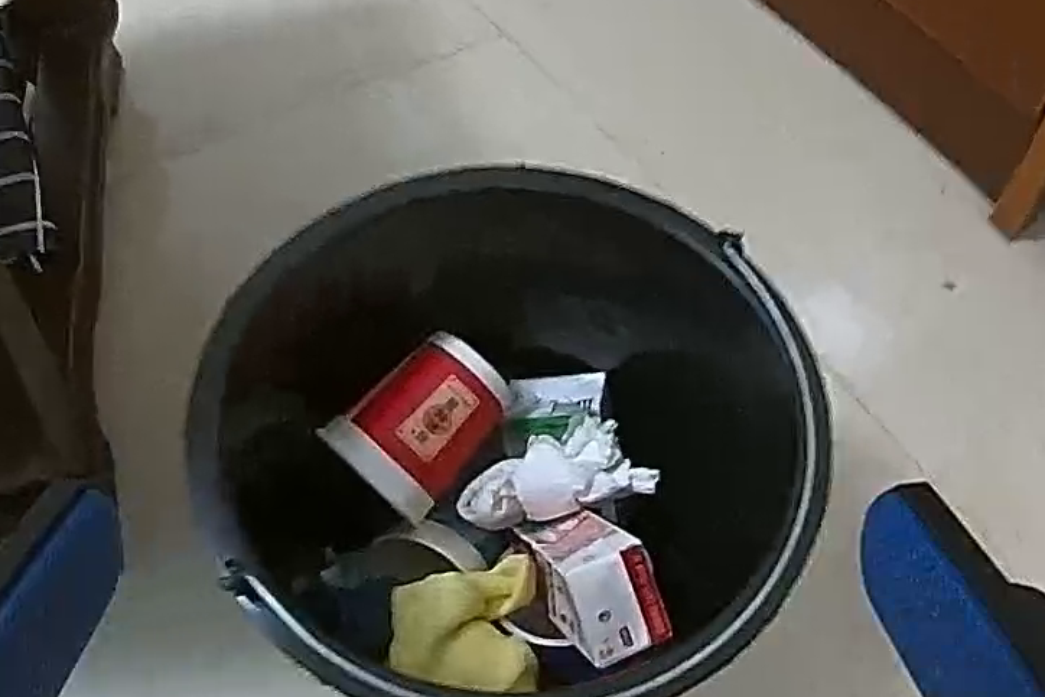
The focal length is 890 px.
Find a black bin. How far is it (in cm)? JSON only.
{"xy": [784, 378], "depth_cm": 33.9}
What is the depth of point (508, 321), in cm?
45.3
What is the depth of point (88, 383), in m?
0.506
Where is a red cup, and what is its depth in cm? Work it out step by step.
Position in the image: (430, 424)
Edges: (365, 481), (485, 360)
Span in the image = sqrt((485 - 365)**2 + (481 - 360)**2) = 170 px
Actual span ~ 8.1 cm
Depth = focal length * actual span / span in the image = 890 * 8.1 / 170 = 42.4 cm
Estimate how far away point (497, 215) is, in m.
0.405
